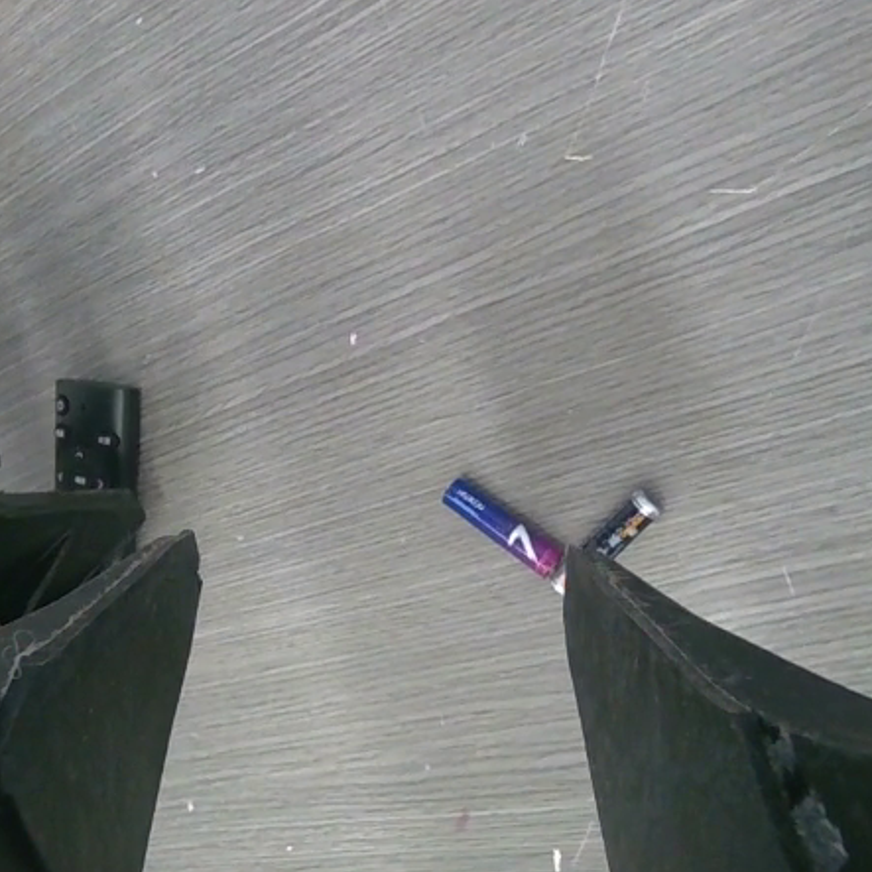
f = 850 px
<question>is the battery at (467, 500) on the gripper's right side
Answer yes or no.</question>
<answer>yes</answer>
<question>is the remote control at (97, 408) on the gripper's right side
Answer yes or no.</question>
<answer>no</answer>
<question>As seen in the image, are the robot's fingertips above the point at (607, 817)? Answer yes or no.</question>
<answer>yes</answer>
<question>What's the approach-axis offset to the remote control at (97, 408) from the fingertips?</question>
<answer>approx. 15.1 centimeters</answer>
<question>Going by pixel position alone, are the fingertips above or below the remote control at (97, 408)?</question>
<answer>below</answer>
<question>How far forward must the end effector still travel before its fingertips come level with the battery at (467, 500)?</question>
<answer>approx. 8.9 centimeters</answer>
